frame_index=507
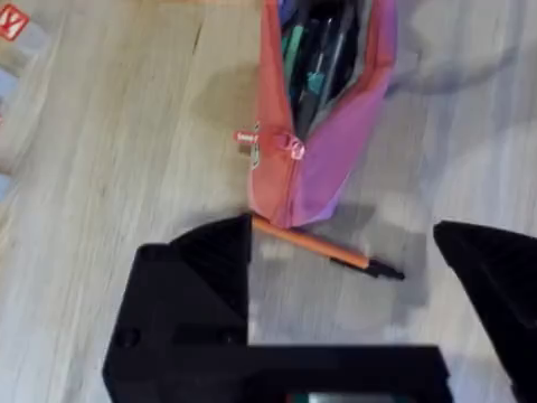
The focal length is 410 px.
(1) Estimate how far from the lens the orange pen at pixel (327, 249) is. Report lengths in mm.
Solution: 361 mm
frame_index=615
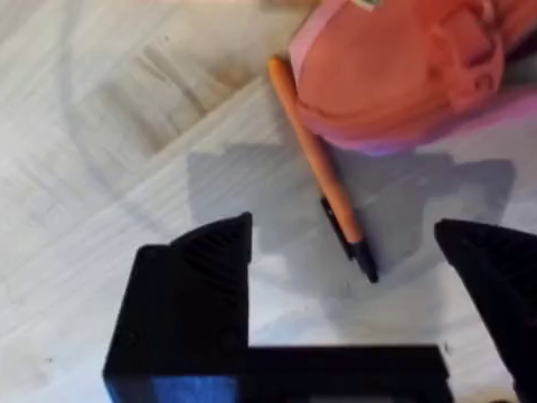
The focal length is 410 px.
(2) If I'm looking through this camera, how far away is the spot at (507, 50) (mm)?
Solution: 121 mm
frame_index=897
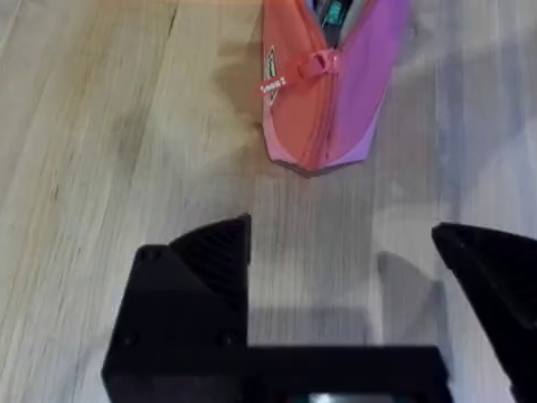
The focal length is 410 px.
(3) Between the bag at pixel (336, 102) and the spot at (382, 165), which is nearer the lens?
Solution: the bag at pixel (336, 102)
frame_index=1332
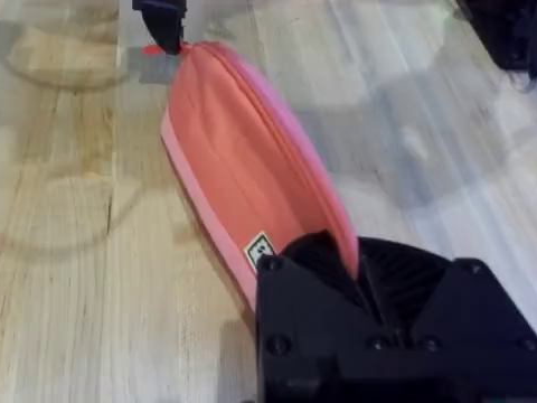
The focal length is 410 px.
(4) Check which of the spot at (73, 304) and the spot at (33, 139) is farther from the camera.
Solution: the spot at (33, 139)
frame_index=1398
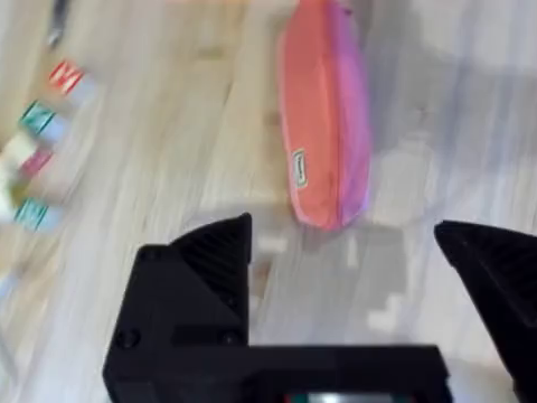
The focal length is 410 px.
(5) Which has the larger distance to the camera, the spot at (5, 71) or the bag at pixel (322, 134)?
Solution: the spot at (5, 71)
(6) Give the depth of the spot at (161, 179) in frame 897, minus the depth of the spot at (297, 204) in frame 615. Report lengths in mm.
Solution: 63 mm
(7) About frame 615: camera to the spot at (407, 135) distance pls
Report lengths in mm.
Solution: 141 mm
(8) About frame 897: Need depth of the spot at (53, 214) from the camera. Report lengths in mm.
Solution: 296 mm
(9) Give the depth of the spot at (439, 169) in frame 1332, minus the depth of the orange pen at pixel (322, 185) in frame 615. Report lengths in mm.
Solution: 117 mm
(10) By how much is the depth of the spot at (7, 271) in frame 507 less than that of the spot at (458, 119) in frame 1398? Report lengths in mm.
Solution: 67 mm
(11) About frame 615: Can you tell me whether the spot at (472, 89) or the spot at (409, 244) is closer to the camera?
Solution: the spot at (472, 89)
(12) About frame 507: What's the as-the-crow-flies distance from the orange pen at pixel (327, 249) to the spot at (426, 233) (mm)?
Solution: 88 mm
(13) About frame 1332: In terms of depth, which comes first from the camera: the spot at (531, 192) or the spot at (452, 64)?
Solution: the spot at (531, 192)
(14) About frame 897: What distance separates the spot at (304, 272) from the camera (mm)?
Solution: 287 mm
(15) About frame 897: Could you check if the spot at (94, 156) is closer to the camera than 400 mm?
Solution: yes
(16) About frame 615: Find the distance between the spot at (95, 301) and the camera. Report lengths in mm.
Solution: 275 mm
